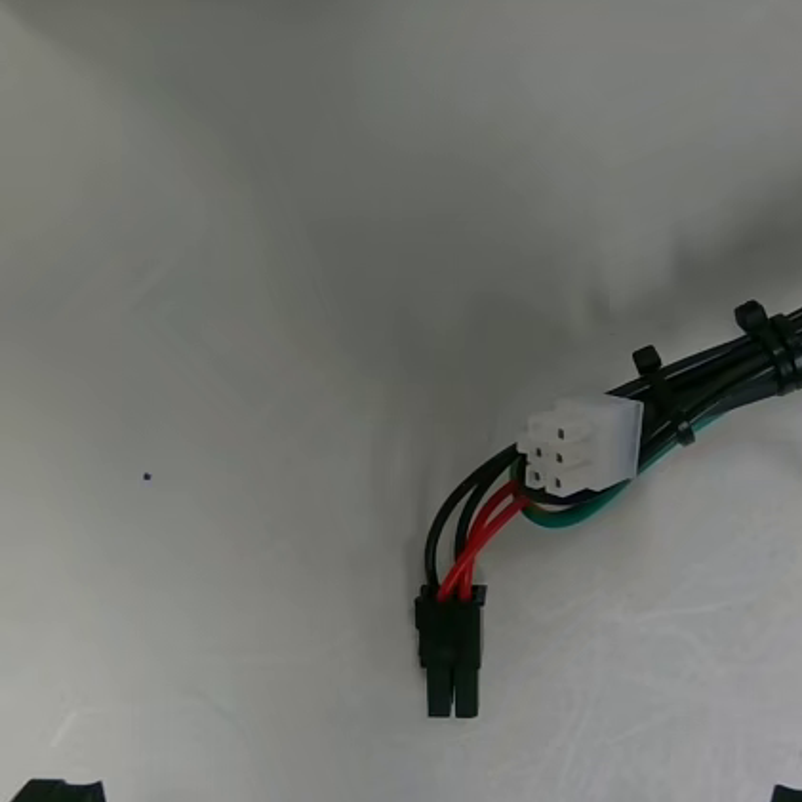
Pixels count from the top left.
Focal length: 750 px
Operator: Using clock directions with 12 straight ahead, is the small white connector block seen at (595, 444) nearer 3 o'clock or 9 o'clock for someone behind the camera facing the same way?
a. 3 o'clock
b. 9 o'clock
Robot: a
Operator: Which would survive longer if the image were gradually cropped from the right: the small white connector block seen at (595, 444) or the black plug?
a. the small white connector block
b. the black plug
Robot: b
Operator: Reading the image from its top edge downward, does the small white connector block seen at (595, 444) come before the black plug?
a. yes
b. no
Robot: a
